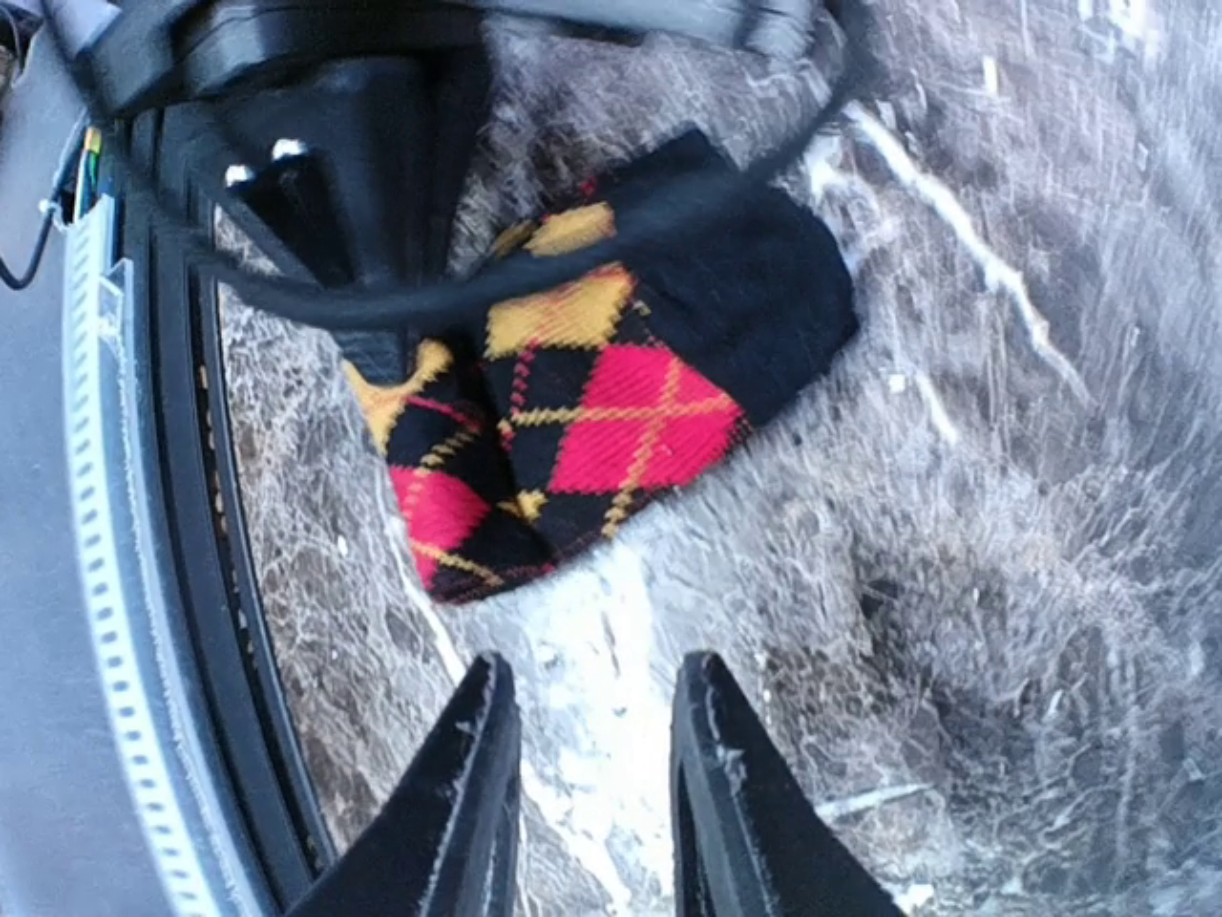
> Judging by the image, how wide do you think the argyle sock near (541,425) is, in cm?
5.2 cm, roughly.
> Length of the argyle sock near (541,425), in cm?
Estimated 11.1 cm.
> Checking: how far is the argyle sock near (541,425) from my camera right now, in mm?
Estimated at 148 mm.
